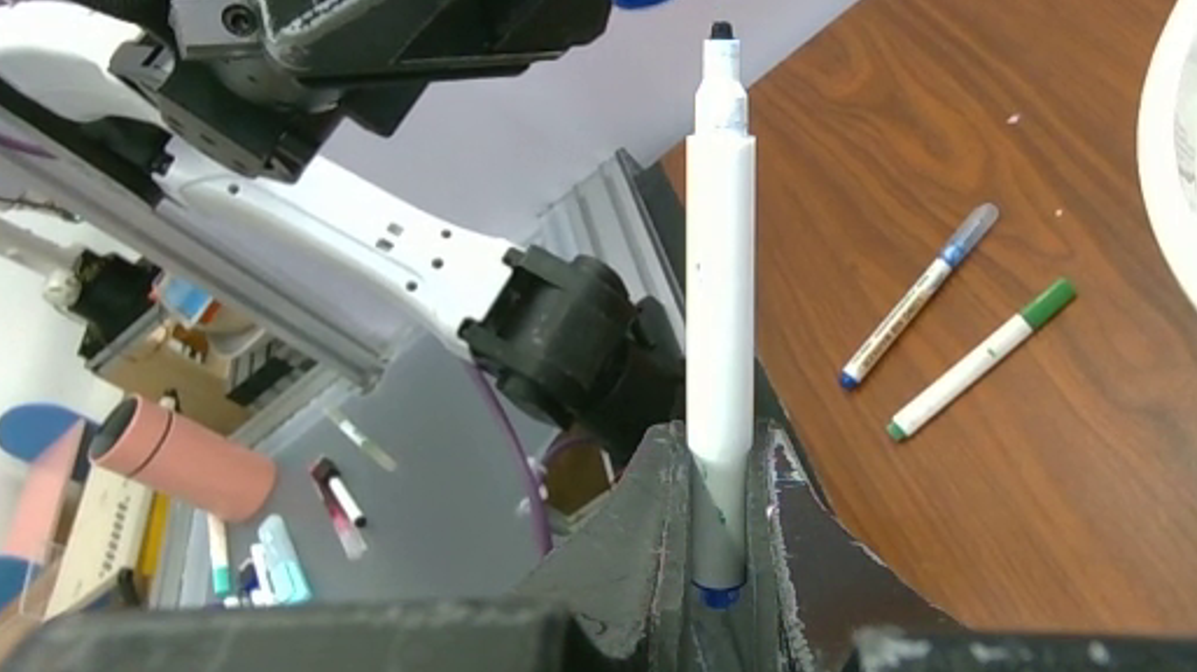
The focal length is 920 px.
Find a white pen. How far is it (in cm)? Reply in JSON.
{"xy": [719, 152], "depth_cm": 11.7}
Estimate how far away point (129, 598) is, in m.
1.756
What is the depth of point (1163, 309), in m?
0.449
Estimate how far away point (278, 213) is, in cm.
48.4
